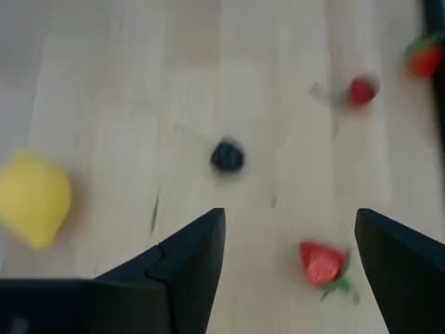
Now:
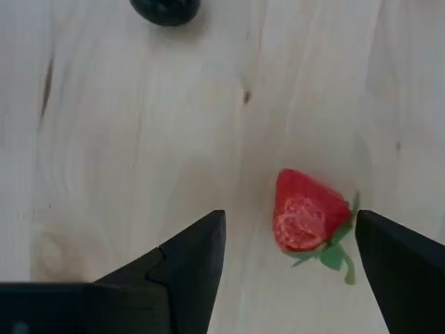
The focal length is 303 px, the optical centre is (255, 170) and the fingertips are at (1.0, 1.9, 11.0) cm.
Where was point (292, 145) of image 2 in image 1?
[303, 225]
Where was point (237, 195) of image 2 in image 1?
[276, 260]
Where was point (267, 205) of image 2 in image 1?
[297, 263]
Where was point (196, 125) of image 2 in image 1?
[247, 223]
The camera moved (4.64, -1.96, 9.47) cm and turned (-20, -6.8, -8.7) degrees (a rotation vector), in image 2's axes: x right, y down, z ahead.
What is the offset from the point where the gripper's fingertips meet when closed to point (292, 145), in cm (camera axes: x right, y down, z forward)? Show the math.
Same point in image 1: (303, 225)
Lens distortion: small
Corrected for the turn = (303, 225) rotated by (20, 6.8, 8.7) degrees = (340, 128)
Parallax in x = 340 - 292 = 48 px
Pixels from centre = 340 - 255 = 85 px
Depth = (focal length · move right - pixels from centre · move ahead) / parallax = (303 · 4.64 - 85 · 9.47) / 48 = (1405.92 - 804.95) / 48 = 600.97 / 48 = 12.5 cm
Right of the camera = (x - centre x) · depth / focal length = (292 - 255) · 12.5 / 303 = 1.5 cm
Down from the camera = (y - centre y) · depth / focal length = (145 - 170) · 12.5 / 303 = -1.0 cm
Offset = (right, down, depth) - fingertips = (1.5, -1.0, 12.5) - (1.0, 1.9, 11.0) = (0.5, -2.9, 1.5) cm
Between the fingers? no
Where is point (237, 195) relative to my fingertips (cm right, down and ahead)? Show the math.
Same point in image 1: (276, 260)
Lens distortion: small
Corrected for the turn = (276, 260) rotated by (20, 6.8, 8.7) degrees = (306, 157)
Parallax in x = 306 - 237 = 69 px
Pixels from centre = 306 - 255 = 51 px
Depth = (focal length · move right - pixels from centre · move ahead) / parallax = (303 · 4.64 - 51 · 9.47) / 69 = (1405.92 - 482.97) / 69 = 922.95 / 69 = 13.4 cm
Right of the camera = (x - centre x) · depth / focal length = (237 - 255) · 13.4 / 303 = -0.8 cm
Down from the camera = (y - centre y) · depth / focal length = (195 - 170) · 13.4 / 303 = 1.1 cm
Offset = (right, down, depth) - fingertips = (-0.8, 1.1, 13.4) - (1.0, 1.9, 11.0) = (-1.8, -0.8, 2.4) cm
Between the fingers? no
